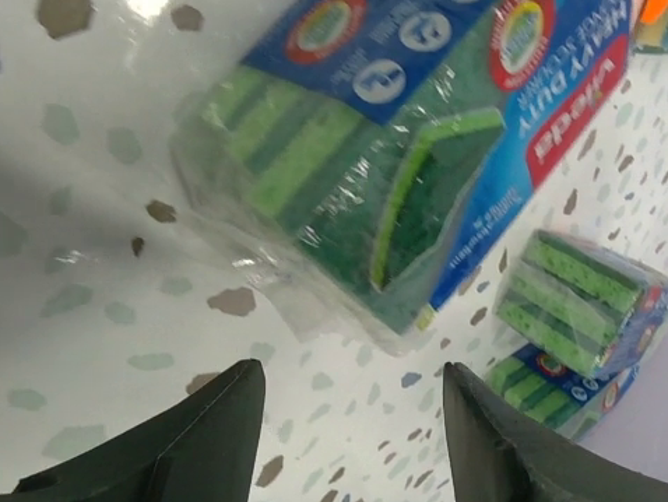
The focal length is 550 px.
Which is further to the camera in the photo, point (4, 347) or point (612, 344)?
point (612, 344)

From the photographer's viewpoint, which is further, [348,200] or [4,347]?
[4,347]

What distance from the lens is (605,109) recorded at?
0.318 m

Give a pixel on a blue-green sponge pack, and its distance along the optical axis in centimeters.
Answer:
(414, 130), 12.5 centimeters

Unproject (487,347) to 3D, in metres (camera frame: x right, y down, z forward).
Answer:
(0.105, 0.066, 0.362)

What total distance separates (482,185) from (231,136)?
0.225ft

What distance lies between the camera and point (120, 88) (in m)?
0.144

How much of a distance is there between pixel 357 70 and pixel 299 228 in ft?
0.132

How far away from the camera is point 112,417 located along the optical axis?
18.8 cm

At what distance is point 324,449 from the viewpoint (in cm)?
28.6

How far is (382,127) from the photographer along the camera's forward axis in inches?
4.80

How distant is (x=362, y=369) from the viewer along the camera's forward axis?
0.275 m

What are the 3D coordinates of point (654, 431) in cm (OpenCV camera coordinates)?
(40.5, 22.7, 63.9)

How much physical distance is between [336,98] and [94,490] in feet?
0.307

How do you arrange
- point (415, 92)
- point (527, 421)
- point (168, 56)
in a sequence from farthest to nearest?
point (168, 56) → point (415, 92) → point (527, 421)

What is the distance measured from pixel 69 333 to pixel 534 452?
0.450ft

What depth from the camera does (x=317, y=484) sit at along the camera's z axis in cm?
29.7

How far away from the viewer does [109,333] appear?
0.173 meters
